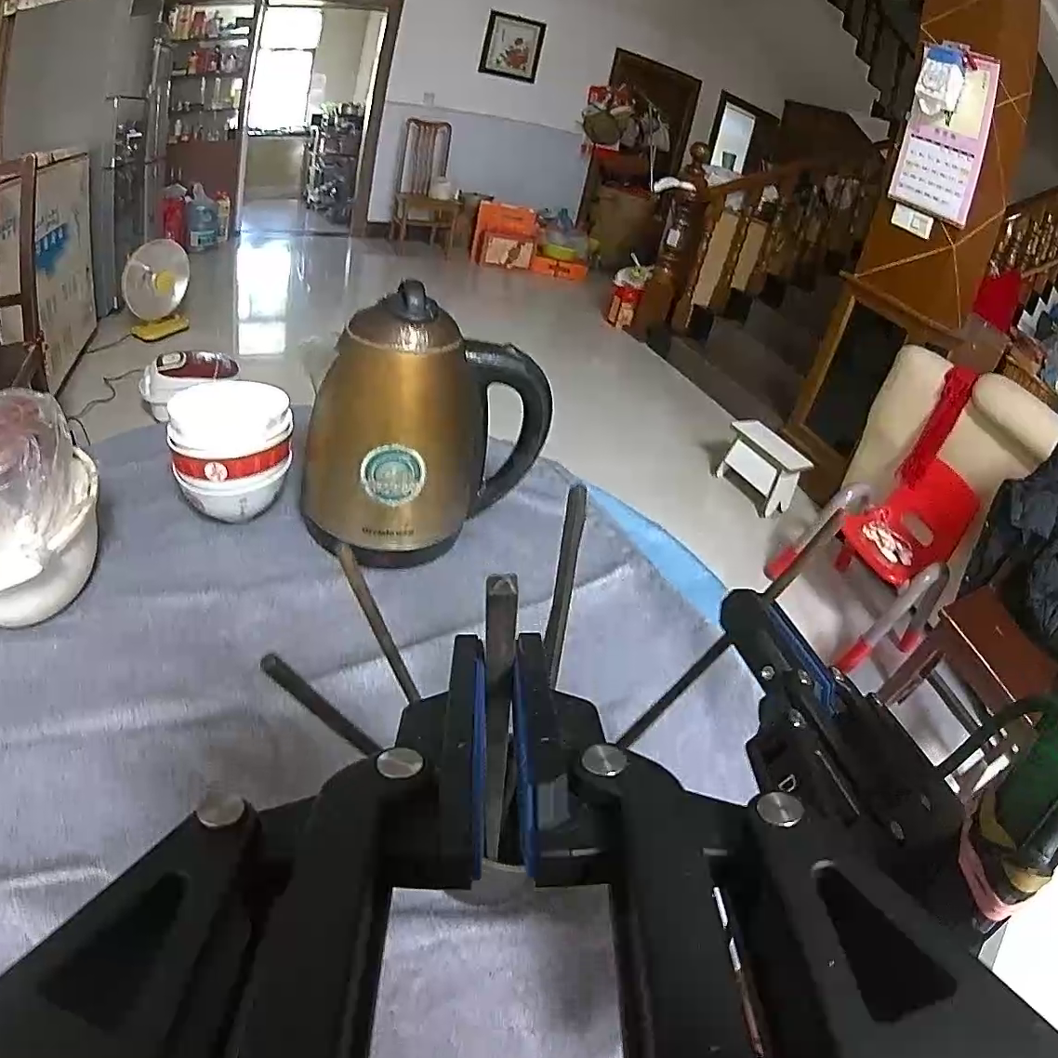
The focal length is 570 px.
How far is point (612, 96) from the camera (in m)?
3.857
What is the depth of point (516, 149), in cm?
397.9
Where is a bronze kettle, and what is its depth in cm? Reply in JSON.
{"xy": [397, 443], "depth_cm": 43.6}
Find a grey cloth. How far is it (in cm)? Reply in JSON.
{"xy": [118, 704], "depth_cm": 33.2}
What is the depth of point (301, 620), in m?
0.435
